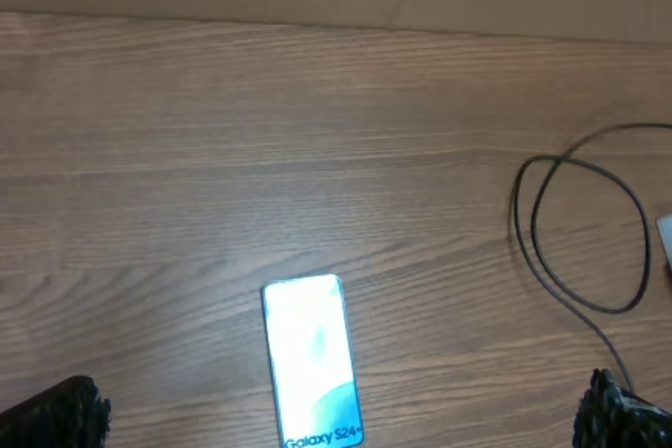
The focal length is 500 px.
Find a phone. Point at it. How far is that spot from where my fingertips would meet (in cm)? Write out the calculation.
Where the fingertips would meet: at (342, 406), depth ≈ 9.5 cm
Phone: at (318, 399), depth ≈ 45.9 cm
Ahead = object depth - fingertip depth = 45.9 - 9.5 = 36.4 cm
Right of the fingertips ≈ -2.6 cm
Down from the fingertips ≈ 12.3 cm
Straight-line distance = sqrt(ahead^2 + right^2 + down^2) = sqrt(36.4^2 + (-2.6)^2 + 12.3^2) = 38.5 cm
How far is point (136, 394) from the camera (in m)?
0.422
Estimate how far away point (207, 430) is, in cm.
43.1
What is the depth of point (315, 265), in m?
0.498
